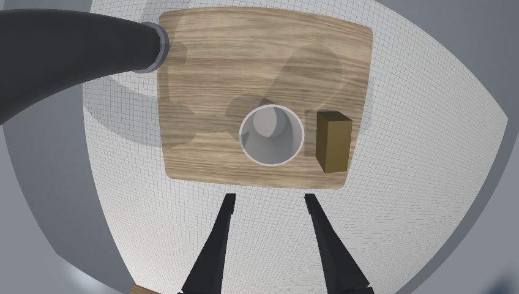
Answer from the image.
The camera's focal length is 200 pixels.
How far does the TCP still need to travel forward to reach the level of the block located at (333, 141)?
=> Around 0.126 m.
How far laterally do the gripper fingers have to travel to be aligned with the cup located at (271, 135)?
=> Right 0.011 m.
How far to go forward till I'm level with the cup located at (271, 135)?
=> Around 0.183 m.
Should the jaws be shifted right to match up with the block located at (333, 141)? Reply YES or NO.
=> YES.
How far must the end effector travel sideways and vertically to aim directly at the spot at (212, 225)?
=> Left 0.119 m and down 0.236 m.
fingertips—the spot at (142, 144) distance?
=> Around 0.310 m.
